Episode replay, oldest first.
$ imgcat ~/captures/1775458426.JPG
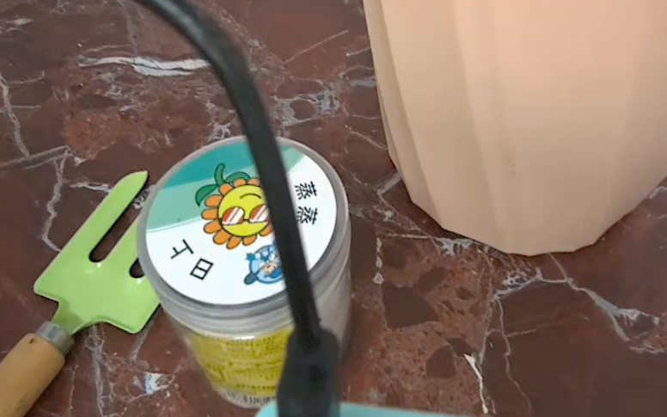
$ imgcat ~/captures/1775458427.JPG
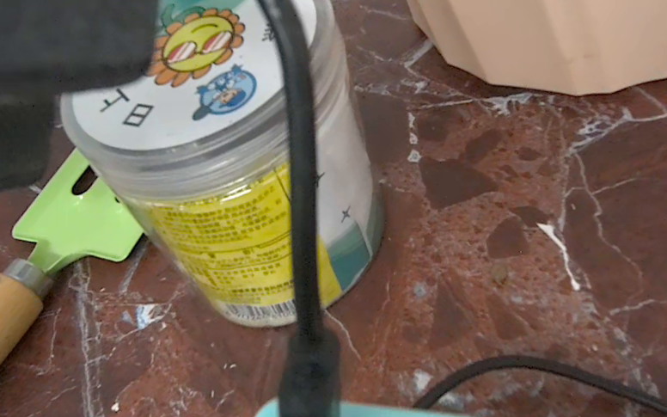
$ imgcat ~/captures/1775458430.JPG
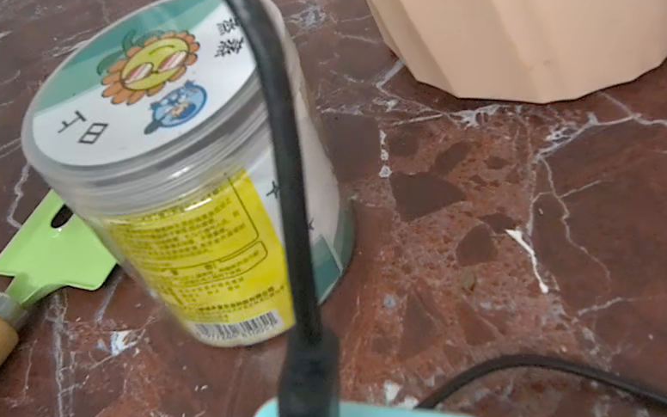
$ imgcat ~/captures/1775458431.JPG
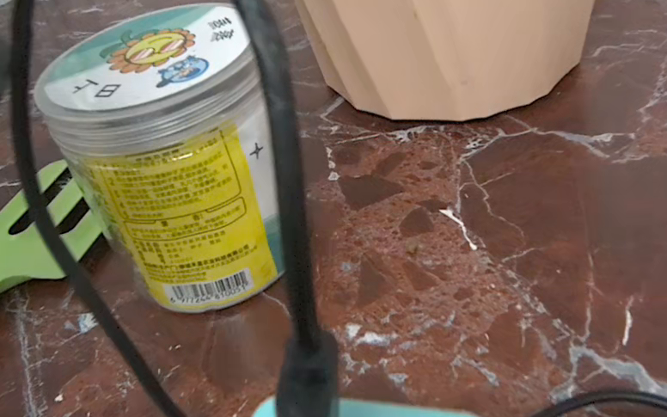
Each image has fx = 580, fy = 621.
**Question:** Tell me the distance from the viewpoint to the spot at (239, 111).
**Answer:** About 194 mm.

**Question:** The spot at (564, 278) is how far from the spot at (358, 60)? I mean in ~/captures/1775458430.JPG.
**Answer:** About 155 mm.

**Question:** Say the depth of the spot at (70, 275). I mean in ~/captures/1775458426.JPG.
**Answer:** About 318 mm.

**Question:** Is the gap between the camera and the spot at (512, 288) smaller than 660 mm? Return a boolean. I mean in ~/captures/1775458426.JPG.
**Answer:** True

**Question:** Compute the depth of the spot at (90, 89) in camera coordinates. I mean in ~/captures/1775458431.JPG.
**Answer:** About 192 mm.

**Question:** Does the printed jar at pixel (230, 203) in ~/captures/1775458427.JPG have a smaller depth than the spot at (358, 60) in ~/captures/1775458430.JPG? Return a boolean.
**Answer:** True

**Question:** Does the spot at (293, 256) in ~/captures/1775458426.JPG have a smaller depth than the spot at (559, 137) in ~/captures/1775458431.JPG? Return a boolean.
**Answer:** True

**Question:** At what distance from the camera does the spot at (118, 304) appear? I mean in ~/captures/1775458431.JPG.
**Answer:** About 244 mm.

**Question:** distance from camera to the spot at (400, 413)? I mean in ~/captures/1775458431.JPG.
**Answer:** About 93 mm.

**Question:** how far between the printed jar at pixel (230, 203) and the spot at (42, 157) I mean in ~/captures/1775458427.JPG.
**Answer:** About 65 mm.

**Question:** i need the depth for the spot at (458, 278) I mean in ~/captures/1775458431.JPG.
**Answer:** About 221 mm.

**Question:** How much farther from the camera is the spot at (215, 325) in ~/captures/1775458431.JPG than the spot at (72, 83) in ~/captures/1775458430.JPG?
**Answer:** 44 mm.

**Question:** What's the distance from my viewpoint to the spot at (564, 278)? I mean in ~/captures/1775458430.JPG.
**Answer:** About 190 mm.

